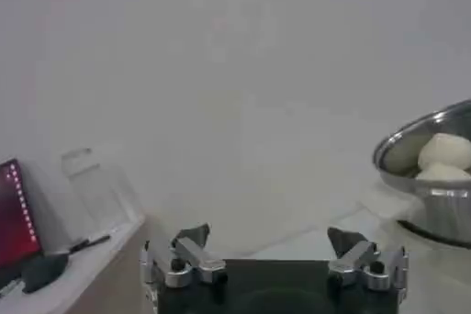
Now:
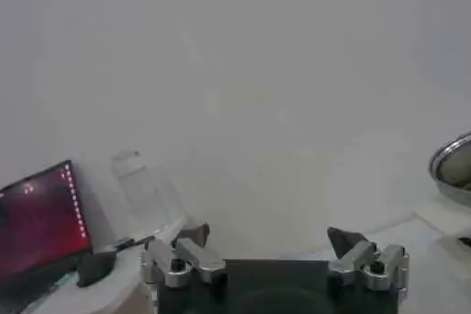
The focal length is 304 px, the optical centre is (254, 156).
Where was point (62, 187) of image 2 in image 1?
[8, 189]
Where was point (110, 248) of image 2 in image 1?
[63, 250]
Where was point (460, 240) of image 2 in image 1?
[399, 222]
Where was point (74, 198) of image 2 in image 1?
[22, 200]
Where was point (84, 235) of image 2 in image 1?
[33, 238]
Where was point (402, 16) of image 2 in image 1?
[352, 12]
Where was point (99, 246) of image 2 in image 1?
[51, 249]
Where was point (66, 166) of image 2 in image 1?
[12, 166]
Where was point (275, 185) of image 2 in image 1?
[235, 179]
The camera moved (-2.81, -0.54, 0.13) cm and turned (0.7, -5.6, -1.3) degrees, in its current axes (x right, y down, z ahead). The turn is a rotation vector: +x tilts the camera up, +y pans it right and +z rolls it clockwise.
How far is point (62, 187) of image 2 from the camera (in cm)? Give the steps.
Same point in image 1: (8, 189)
Lens distortion: small
With the camera's turn undone = (8, 189) rotated by (-0.7, 5.6, 1.3) degrees = (53, 185)
Disparity in x = 53 - 62 = -9 px, too small to triangulate
Depth ≈ 80.2 cm
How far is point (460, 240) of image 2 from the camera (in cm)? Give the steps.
Same point in image 1: (399, 222)
Lens distortion: small
With the camera's turn undone = (399, 222) rotated by (-0.7, 5.6, 1.3) degrees = (436, 233)
Disparity in x = 436 - 460 = -24 px
Pixels from centre = 436 - 254 = 182 px
Depth = (focal length · move right - pixels from centre · move ahead) / disparity = (304 · (-2.81) - 182 · 0.13) / (-24) = (-854.24 - 23.66) / (-24) = -877.9 / (-24) = 36.6 cm
